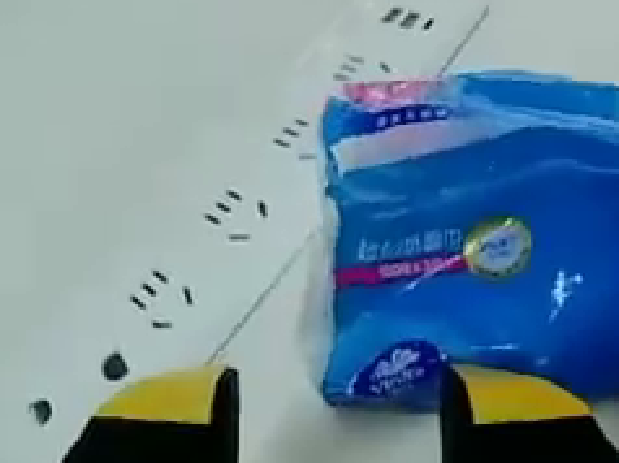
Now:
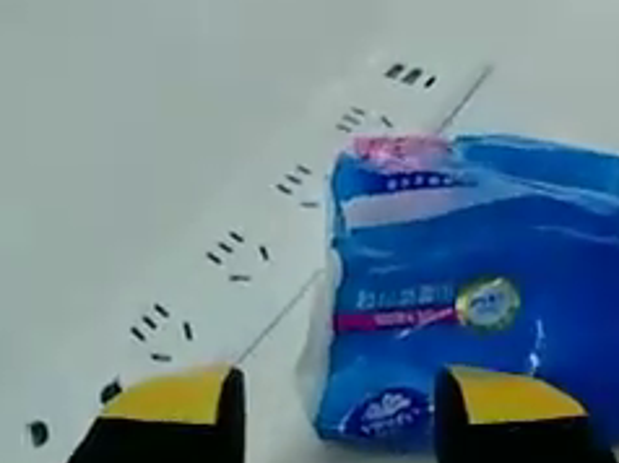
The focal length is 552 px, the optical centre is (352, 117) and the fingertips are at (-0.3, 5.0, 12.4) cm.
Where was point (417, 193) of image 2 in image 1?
[412, 129]
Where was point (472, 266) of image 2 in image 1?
[478, 207]
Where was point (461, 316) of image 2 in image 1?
[471, 262]
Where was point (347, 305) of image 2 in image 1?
[348, 258]
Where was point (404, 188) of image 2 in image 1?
[396, 124]
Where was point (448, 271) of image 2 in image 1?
[454, 214]
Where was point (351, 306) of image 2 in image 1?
[353, 259]
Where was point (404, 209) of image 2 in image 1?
[400, 147]
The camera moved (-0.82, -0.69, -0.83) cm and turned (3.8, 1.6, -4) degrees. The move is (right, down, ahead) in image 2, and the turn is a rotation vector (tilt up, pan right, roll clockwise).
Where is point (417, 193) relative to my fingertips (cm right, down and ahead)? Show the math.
Same point in image 1: (412, 129)
Lens distortion: small
Corrected for the turn = (412, 129) rotated by (-3.8, -1.6, 4) degrees = (394, 169)
Parallax in y = 169 - 193 = -24 px
Pixels from centre = 169 - 117 = 52 px
Depth = (focal length × move down - pixels from centre × move ahead) / parallax = (552 × (-0.69) - 52 × (-0.83)) / (-24) = (-380.88 - (-43.16)) / (-24) = -337.72 / (-24) = 14.1 cm
Right of the camera = (x - centre x) × depth / focal length = (417 - 352) × 14.1 / 552 = 1.7 cm
Down from the camera = (y - centre y) × depth / focal length = (193 - 117) × 14.1 / 552 = 1.9 cm
From the fingertips = (right, down, depth) - fingertips = (1.7, 1.9, 14.1) - (-0.3, 5.0, 12.4) = (2.0, -3.1, 1.7) cm
Would closing now pinch that exact spot? no
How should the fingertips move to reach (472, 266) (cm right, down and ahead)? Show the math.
Same point in image 1: (478, 207)
Lens distortion: too large to triangulate
Depth by eye ≈ 13.3 cm
Right of the camera ≈ 3.0 cm
Down from the camera ≈ 3.7 cm
From the fingertips = (right, down, depth) - fingertips = (3.0, 3.7, 13.3) - (-0.3, 5.0, 12.4) = (3.3, -1.3, 0.9) cm
Would closing now pinch that exact spot? maybe
